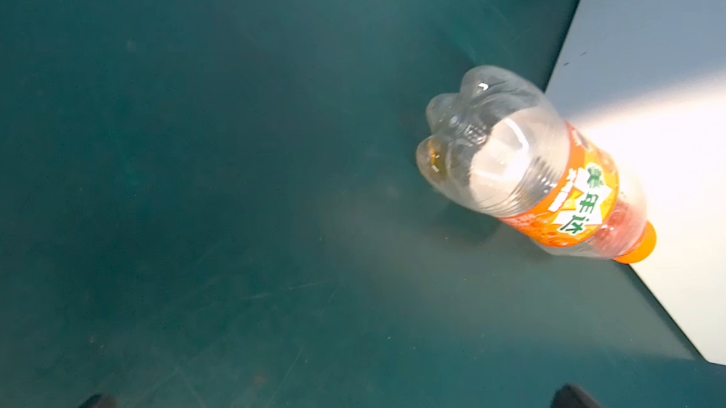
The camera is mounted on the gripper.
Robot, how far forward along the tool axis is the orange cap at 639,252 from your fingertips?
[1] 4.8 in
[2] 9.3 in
[1]
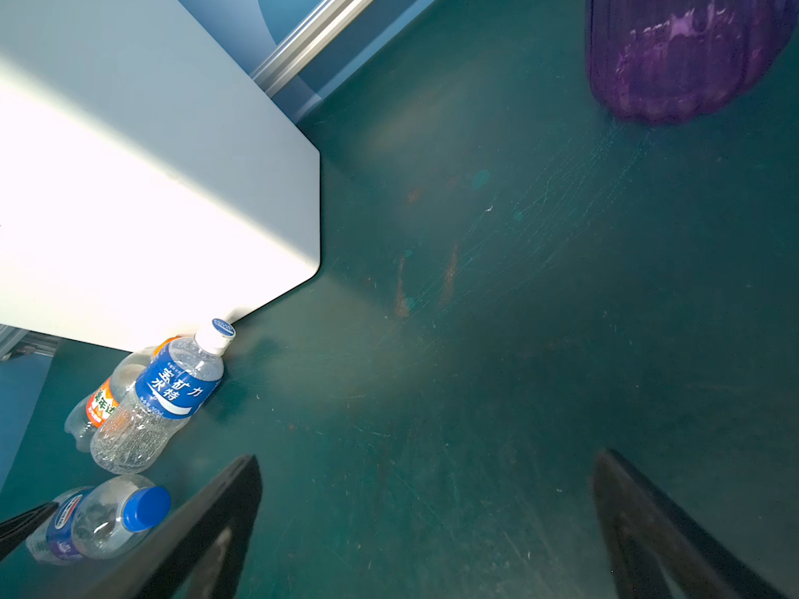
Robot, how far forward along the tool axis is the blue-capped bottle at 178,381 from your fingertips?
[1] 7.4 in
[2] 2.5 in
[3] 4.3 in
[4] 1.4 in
[1]
